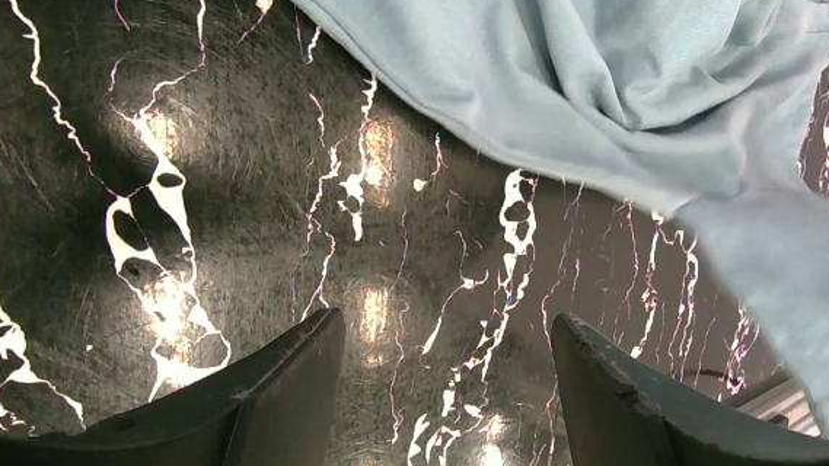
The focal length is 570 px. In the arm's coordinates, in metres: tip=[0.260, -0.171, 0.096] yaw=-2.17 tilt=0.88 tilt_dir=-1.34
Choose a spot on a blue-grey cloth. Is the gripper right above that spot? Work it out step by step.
Blue-grey cloth: pixel (625, 47)
Spot straight below the gripper: (303, 255)
Offset right in the image ≈ 0.160 m
Offset up in the image ≈ 0.084 m
Image right, in the arm's axes = (cos(yaw), sin(yaw)) = (cos(-2.17), sin(-2.17)) = (-0.564, -0.826)
Image up, in the arm's axes = (-sin(yaw), cos(yaw)) = (0.826, -0.564)
Move = offset right × image right + offset up × image up = 0.160 × (-0.564, -0.826) + 0.084 × (0.826, -0.564) = (-0.021, -0.180) m
New position = tip + move = (0.260, -0.171) + (-0.021, -0.180) = (0.239, -0.351) m
Length of the move = √((-0.021)² + (-0.180)²) = 0.181 m
Lined up (within 0.02 m)? 0.181 ≥ 0.02, so no
